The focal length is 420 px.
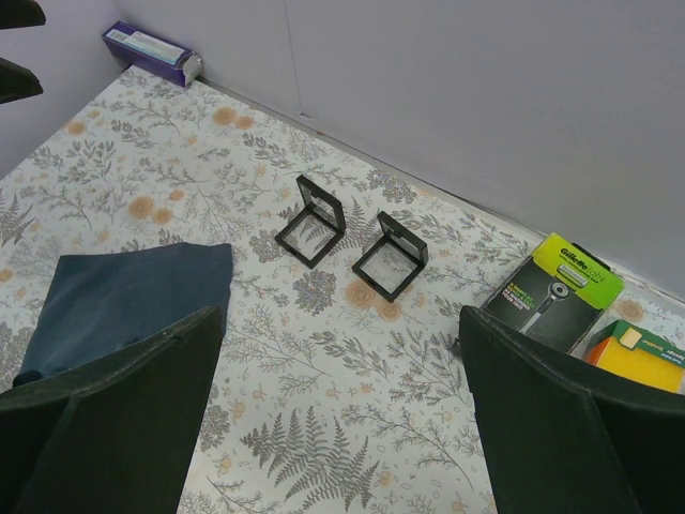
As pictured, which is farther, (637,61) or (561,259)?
(561,259)

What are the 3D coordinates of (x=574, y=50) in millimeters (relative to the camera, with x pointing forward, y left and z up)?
(331, -184, 168)

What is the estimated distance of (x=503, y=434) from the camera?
107 mm

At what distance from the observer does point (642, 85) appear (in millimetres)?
324

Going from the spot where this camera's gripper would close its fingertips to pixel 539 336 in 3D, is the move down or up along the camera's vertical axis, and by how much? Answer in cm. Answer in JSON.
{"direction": "down", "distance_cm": 5.7}

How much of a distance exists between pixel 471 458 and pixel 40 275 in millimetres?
613

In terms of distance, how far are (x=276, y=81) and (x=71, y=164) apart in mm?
364

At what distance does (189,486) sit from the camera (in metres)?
0.46

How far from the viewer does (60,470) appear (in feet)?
0.21

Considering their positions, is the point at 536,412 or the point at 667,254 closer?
the point at 536,412

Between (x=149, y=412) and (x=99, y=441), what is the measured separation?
0.02 meters

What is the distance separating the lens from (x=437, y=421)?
18.34 inches

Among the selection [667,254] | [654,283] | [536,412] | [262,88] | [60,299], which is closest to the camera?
[536,412]

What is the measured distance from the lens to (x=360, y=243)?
0.56m

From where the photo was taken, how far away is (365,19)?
0.42 metres

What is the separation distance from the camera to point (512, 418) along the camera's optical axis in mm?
102

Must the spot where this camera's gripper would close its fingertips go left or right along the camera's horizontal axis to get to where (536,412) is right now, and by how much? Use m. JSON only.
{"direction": "right", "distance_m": 0.043}

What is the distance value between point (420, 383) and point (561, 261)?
206mm

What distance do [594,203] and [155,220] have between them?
1.854 feet

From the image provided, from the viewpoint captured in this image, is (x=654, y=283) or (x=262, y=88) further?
(x=262, y=88)

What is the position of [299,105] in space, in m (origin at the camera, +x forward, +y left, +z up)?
(0.615, 0.064, 0.229)

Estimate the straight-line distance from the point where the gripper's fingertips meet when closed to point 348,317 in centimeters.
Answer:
37.9

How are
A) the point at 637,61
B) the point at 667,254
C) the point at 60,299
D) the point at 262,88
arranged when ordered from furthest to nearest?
the point at 262,88 > the point at 60,299 > the point at 667,254 > the point at 637,61

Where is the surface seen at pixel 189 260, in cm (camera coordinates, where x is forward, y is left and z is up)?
(57.3, 20.8, 0.1)

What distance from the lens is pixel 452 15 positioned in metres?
0.36

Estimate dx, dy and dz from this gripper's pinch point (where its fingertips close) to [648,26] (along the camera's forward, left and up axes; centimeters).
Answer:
(14.5, -21.7, 18.5)

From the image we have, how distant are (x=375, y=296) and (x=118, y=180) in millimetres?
440
